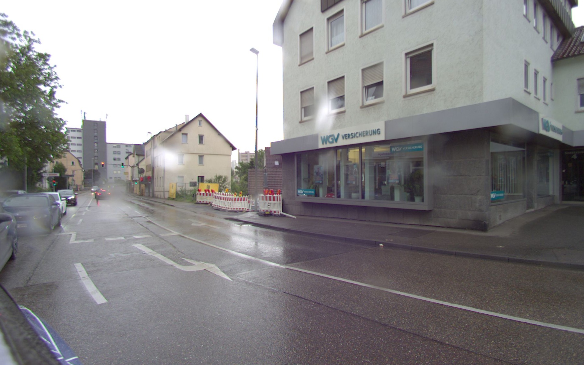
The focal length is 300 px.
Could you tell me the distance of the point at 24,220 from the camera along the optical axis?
33.4ft

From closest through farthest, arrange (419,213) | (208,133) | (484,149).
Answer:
(484,149), (419,213), (208,133)

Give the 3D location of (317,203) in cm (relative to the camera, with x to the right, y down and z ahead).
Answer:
(141, 101, 1414)

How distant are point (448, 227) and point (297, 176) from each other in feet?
23.2

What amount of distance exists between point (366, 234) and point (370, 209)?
263 cm

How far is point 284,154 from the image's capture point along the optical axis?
1608 centimetres

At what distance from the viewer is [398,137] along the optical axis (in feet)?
33.8

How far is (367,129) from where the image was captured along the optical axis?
440 inches

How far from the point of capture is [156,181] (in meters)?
46.0

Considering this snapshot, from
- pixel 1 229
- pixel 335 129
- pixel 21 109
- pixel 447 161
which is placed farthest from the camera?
pixel 21 109

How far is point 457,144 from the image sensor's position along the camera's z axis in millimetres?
9278

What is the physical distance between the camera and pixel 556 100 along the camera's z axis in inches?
566

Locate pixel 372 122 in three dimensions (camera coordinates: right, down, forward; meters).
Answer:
(3.30, -2.23, 11.78)

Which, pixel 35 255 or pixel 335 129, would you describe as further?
pixel 335 129

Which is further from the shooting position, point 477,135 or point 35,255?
point 477,135

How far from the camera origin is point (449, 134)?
372 inches

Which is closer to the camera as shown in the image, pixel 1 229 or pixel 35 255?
pixel 1 229

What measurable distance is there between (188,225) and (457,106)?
38.4m

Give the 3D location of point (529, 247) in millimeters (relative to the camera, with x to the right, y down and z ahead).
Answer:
(5511, 1468, 6924)

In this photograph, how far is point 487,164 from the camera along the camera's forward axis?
8.69m

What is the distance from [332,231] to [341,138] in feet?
12.7

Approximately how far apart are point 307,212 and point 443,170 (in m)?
6.69

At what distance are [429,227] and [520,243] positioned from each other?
278cm
